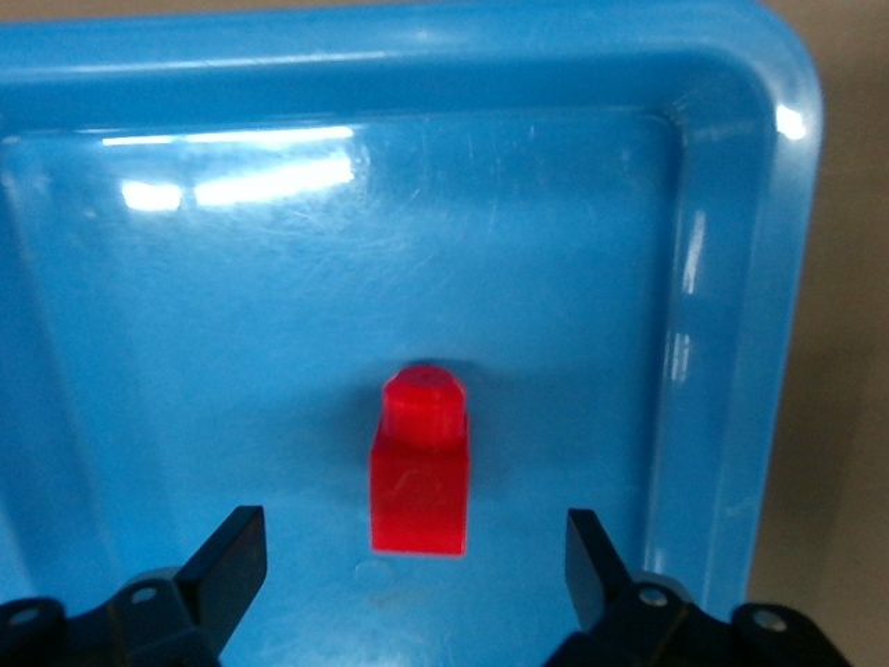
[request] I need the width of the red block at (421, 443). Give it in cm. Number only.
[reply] 2.9
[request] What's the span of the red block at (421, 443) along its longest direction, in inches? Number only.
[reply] 2.3
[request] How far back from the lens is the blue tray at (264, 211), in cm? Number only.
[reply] 17.0
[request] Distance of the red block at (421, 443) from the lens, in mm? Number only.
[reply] 166
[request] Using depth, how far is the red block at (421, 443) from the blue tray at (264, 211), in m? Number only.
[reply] 0.088
